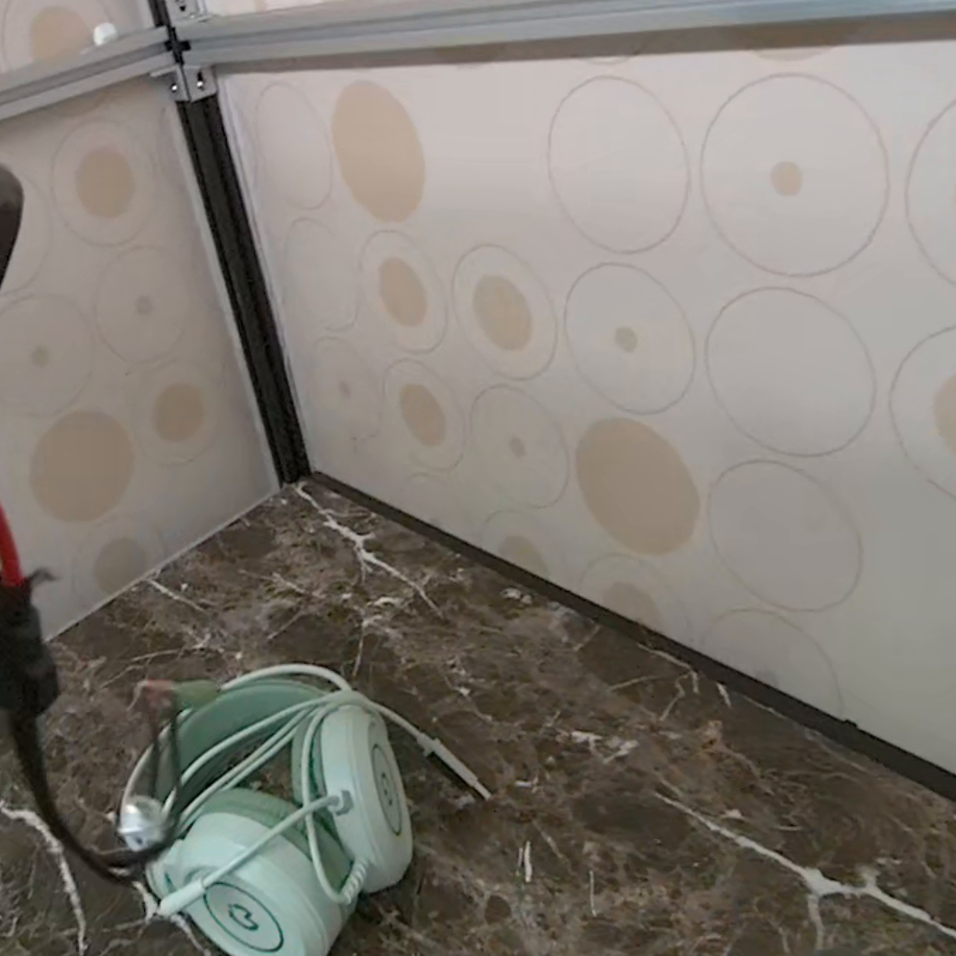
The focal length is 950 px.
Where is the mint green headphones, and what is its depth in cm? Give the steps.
Location: (271, 866)
Edges: (159, 910), (373, 701)
Size in the image = sqrt((373 - 159)^2 + (910 - 701)^2) = 299 px
Actual size ≈ 16.1 cm
Depth = focal length * actual size / size in the image = 950 * 16.1 / 299 = 51.2 cm
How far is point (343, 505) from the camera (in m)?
0.942
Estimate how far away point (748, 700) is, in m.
0.637
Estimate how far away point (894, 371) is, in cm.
51.8
